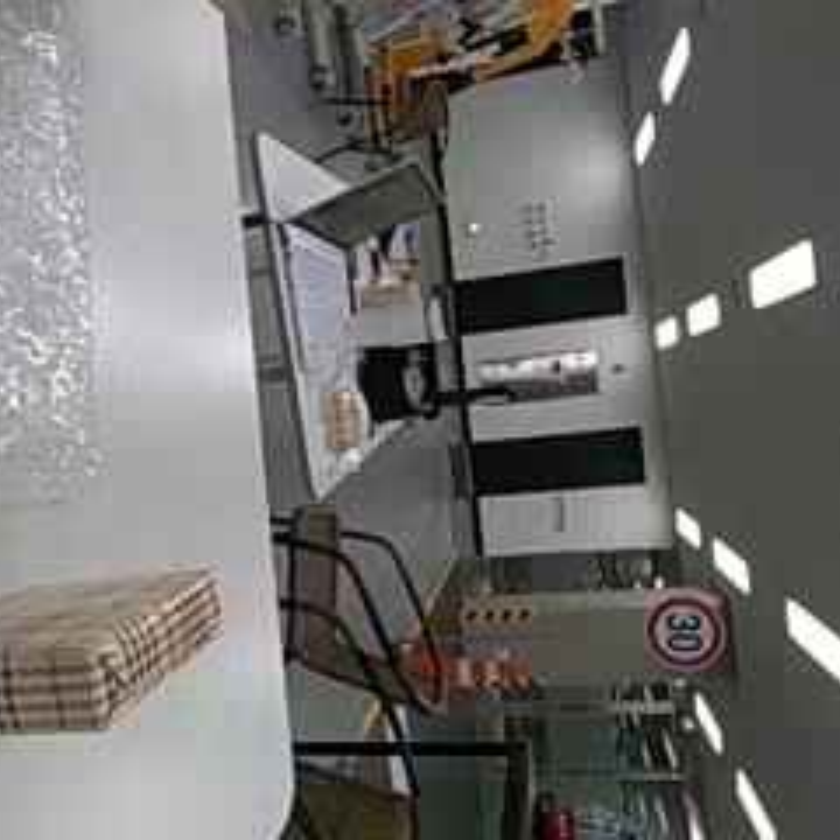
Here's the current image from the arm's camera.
If the round sign were slid sideways to the nearer side edge of the photo, which edge would it reach, left or right?
right

In photo terms, if a rope tied to the round sign is pulled rightwards, does the round sign move toward the centre or away from the centre?
away from the centre

